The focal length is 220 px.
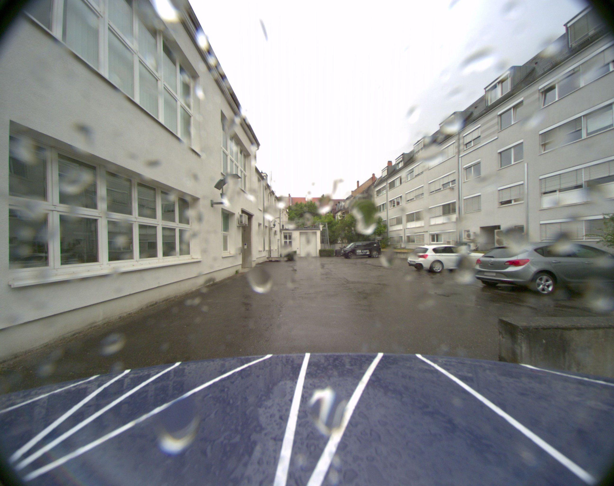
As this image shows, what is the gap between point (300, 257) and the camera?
27.2 m

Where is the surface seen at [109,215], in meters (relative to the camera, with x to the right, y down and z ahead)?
(-7.82, -1.16, 8.48)

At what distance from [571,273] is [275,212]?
990 inches

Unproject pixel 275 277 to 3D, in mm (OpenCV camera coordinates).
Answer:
(-1665, 1652, 11089)

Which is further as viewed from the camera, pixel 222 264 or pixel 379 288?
pixel 222 264

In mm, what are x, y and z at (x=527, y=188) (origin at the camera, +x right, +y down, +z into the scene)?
(15683, -4085, 15399)

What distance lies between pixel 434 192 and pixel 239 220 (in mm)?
25476

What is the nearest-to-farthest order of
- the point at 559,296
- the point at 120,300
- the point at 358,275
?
the point at 120,300, the point at 559,296, the point at 358,275

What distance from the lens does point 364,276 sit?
432 inches

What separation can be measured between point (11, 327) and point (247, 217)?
1084 centimetres

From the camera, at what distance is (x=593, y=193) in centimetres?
1231

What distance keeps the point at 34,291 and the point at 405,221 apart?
34169 millimetres

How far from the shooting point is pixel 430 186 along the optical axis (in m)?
26.2

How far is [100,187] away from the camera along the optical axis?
14.2 ft

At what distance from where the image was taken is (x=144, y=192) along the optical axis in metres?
5.83

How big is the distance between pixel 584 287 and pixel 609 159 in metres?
11.7

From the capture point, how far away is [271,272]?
12.9 meters

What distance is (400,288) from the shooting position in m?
8.31

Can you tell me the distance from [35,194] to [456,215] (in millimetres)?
27355

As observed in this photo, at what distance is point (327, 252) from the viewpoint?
95.0 feet

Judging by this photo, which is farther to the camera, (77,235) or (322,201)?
(322,201)

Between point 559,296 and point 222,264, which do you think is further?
point 222,264

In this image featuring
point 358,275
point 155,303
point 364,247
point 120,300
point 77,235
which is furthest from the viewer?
point 364,247
